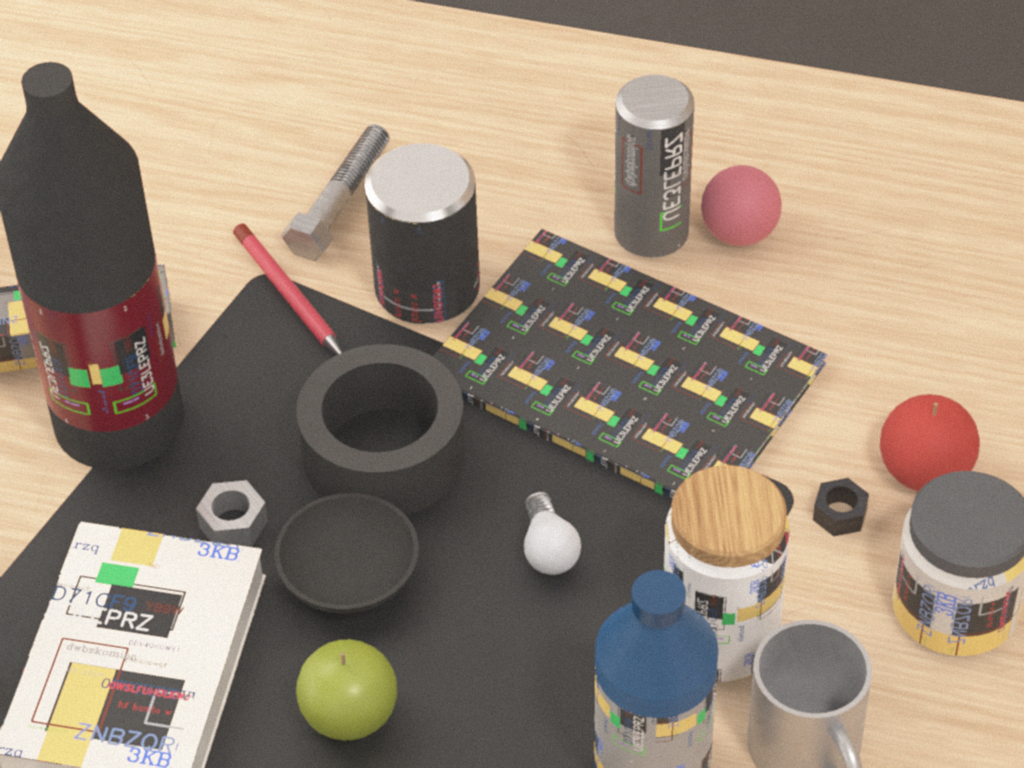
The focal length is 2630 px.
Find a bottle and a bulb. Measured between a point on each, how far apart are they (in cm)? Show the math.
Bottle: pixel (89, 278), depth: about 160.2 cm
Bulb: pixel (549, 537), depth: about 165.5 cm
Difference in the image plane: about 32.4 cm
Depth difference = 165.5 - 160.2 = 5.3 cm
Distance = sqrt(difference in the image plane^2 + depth difference^2) = sqrt(32.4^2 + 5.3^2) = 32.8 cm
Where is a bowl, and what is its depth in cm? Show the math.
Position in the image: (346, 552)
Edges: (275, 553), (417, 553)
Size in the image = 417 - 275 = 142 px
Actual size: about 9.0 cm
Distance from the camera = focal length * actual size / size in the image = 2630 * 9.0 / 142 = 166.7 cm
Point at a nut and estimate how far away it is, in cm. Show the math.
Position in the image: (840, 495)
Edges: (833, 536), (847, 478)
Size in the image = sqrt((847 - 833)^2 + (536 - 478)^2) = 60 px
Actual size: about 4.0 cm
Distance from the camera = focal length * actual size / size in the image = 2630 * 4.0 / 60 = 175.3 cm
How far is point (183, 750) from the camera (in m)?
1.57
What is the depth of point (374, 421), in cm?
176.5
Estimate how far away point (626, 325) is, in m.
1.80
